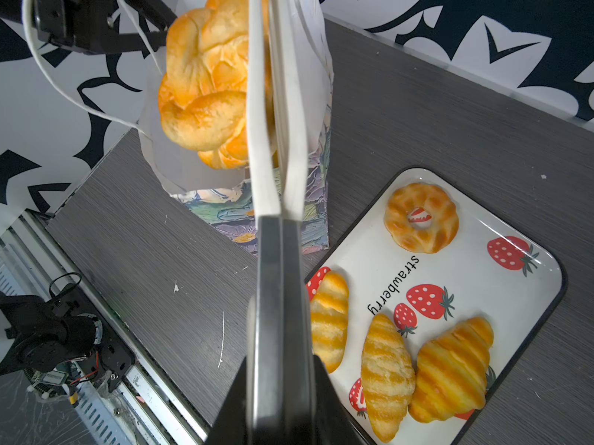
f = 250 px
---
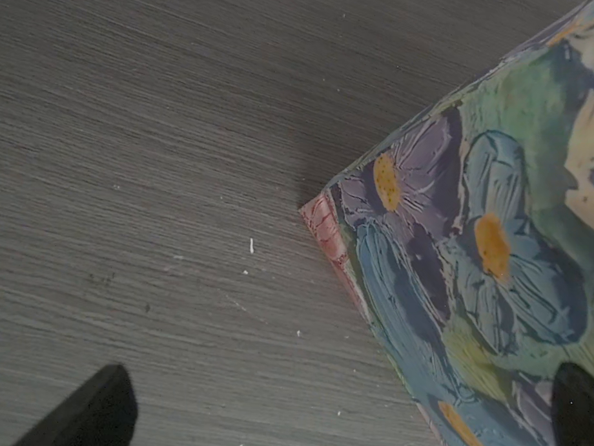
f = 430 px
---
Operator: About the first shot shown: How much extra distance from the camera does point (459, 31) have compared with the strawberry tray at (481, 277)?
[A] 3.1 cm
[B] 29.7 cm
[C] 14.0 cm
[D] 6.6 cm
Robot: D
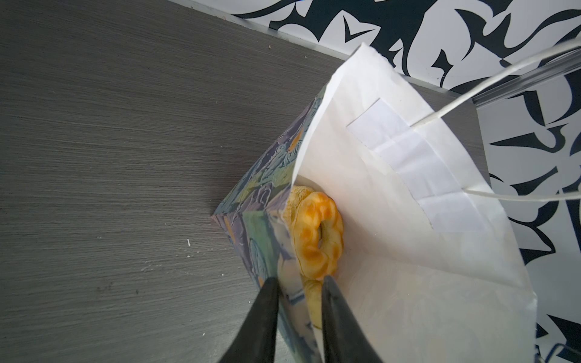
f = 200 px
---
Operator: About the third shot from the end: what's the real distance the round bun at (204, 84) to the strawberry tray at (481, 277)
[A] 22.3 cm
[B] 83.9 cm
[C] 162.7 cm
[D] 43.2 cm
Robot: D
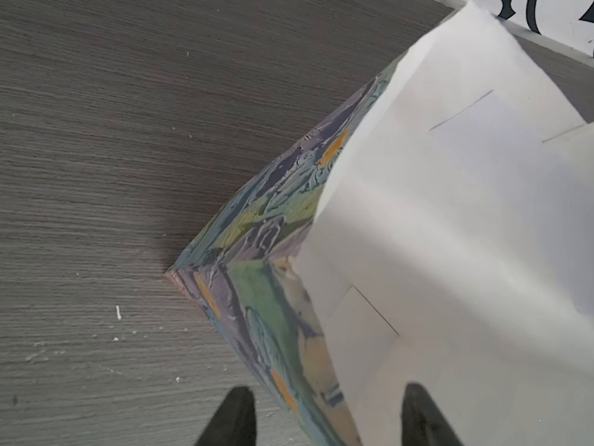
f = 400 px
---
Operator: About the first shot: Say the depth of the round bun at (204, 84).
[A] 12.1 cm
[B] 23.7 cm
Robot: A
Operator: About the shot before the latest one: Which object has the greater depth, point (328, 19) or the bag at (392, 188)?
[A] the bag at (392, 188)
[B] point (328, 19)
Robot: B
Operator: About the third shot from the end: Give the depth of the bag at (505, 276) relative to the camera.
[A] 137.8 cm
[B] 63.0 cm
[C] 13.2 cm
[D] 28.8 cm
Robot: C
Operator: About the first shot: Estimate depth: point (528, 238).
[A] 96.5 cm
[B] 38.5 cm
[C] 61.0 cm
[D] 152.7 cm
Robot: B
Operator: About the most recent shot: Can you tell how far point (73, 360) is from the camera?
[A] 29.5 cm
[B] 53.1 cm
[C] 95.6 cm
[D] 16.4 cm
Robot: A
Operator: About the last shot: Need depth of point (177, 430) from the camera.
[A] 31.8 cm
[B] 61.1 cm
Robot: A
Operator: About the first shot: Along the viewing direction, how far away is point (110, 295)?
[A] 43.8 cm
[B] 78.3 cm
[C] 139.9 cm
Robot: A
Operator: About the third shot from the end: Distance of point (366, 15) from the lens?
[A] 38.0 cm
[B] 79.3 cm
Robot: A
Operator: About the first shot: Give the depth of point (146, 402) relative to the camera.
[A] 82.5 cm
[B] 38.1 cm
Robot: B
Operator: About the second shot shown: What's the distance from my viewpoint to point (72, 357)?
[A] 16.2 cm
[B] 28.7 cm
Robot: B
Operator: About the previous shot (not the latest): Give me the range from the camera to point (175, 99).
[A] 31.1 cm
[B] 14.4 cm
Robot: A
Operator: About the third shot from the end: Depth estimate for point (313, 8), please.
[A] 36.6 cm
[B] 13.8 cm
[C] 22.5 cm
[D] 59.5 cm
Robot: A
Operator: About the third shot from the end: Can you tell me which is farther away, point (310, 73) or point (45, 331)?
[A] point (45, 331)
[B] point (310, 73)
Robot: B
